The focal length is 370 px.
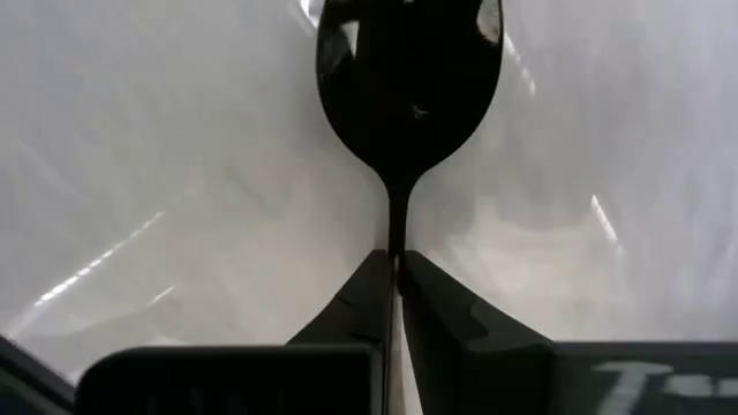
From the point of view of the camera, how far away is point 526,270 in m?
0.10

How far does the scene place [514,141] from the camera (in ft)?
0.29

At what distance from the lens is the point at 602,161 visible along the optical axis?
0.295ft

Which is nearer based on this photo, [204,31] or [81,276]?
[204,31]

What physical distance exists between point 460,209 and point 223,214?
5.9 cm

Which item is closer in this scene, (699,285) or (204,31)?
(204,31)

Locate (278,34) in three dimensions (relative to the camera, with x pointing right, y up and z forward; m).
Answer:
(-0.018, 0.036, 0.078)

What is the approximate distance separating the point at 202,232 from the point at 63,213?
3.4cm

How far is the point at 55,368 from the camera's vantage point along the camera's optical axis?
4.42 inches

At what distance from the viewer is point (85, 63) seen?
79 millimetres

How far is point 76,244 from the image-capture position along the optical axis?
9.6cm

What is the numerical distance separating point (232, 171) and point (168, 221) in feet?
0.07

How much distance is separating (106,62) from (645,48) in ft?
0.38

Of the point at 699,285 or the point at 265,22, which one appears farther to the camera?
the point at 699,285

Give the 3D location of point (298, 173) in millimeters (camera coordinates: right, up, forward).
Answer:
(-16, 8, 89)

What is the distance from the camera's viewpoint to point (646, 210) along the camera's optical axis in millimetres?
95

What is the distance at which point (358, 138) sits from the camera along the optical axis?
0.296ft
